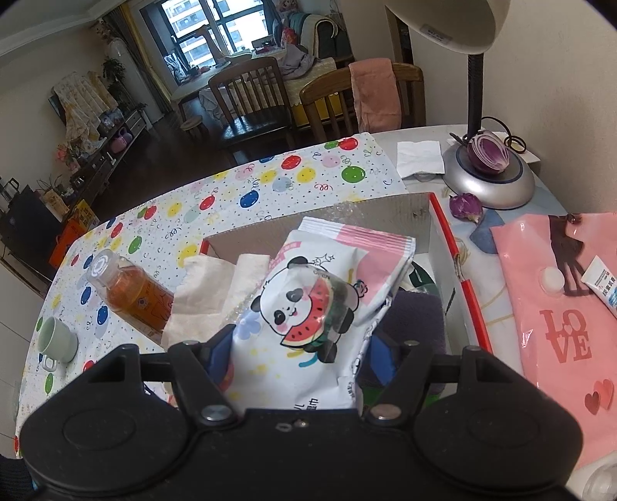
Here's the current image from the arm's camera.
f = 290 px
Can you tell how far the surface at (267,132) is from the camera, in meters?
1.391 m
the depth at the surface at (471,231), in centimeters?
34.9 cm
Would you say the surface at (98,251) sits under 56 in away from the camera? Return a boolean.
true
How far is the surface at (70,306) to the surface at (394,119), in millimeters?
1119 mm
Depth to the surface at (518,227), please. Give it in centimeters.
30.1 cm
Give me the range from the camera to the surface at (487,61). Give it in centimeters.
41.3 cm
